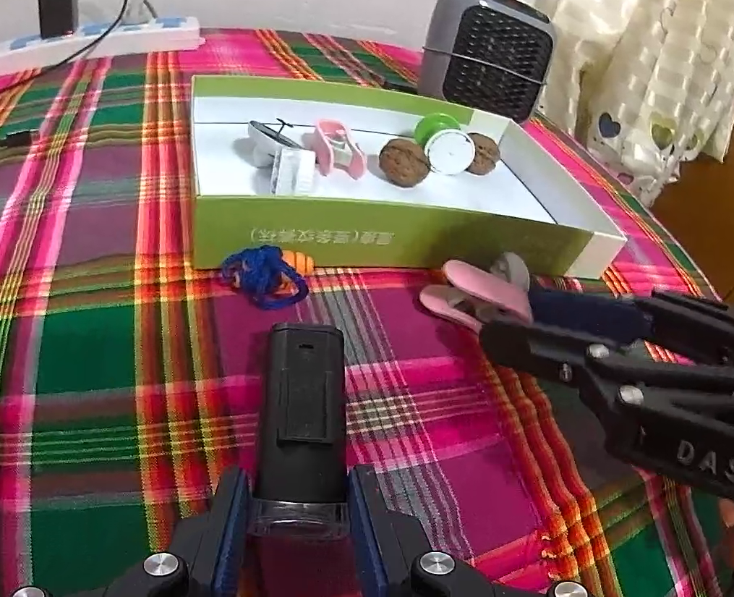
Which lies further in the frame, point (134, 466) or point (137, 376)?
point (137, 376)

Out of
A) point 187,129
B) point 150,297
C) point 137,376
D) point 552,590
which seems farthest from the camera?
point 187,129

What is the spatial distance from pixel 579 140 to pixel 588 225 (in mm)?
647

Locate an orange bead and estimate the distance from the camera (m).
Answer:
[299, 263], 0.165 m

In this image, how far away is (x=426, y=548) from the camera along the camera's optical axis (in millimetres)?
81

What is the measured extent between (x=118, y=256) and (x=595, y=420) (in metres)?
0.22

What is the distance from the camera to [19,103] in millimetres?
252

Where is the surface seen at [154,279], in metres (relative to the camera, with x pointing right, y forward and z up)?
(-0.083, 0.162, 0.009)

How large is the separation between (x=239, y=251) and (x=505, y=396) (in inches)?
4.69

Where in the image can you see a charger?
(58, 7)

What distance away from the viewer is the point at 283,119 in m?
0.28

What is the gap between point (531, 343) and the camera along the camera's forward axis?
0.489 feet

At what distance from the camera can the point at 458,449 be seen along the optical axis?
14.8cm

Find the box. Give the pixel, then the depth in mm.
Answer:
(369, 239), 184 mm

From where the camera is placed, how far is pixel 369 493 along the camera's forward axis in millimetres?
98

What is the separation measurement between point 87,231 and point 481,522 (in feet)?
0.66

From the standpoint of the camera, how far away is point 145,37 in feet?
1.16

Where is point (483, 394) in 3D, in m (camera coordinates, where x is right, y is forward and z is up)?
(0.047, 0.169, -0.036)

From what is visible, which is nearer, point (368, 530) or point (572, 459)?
point (368, 530)

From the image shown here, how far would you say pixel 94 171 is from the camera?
0.20 meters
